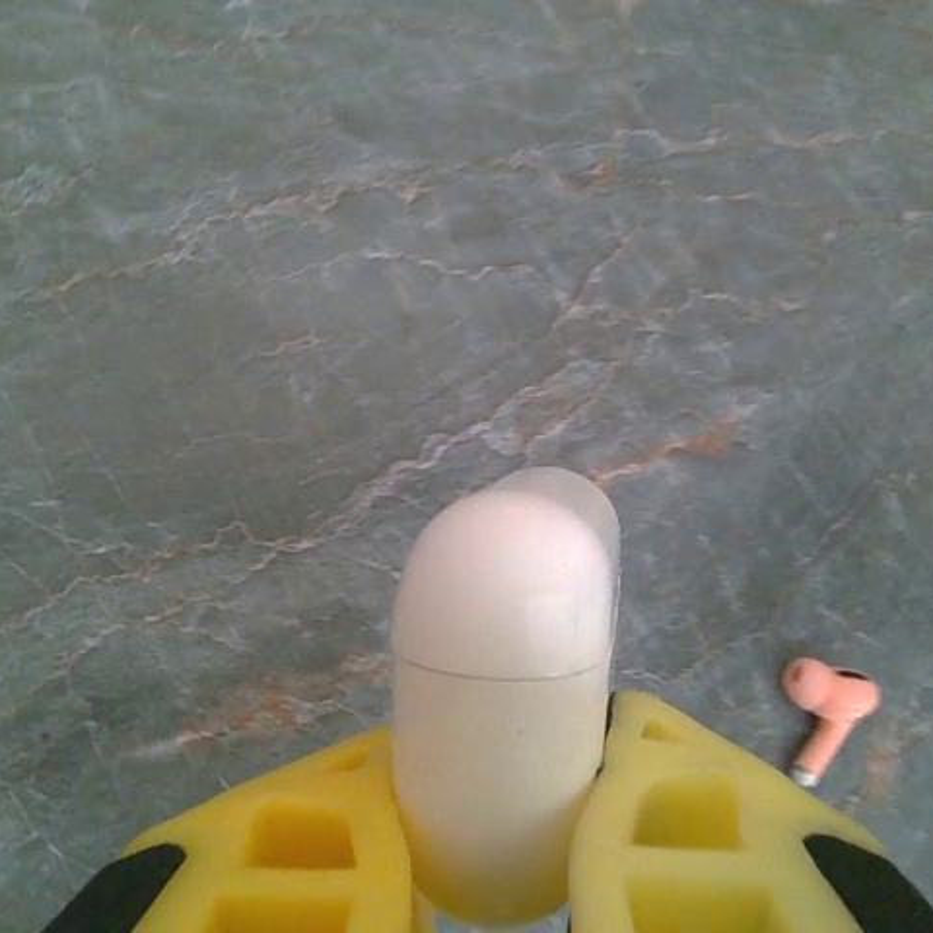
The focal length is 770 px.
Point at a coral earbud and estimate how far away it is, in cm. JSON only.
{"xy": [829, 704], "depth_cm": 19.3}
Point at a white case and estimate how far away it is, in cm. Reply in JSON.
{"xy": [504, 642], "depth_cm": 6.4}
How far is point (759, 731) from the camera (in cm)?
19.3
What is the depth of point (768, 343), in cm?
24.0
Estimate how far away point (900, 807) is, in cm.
20.5
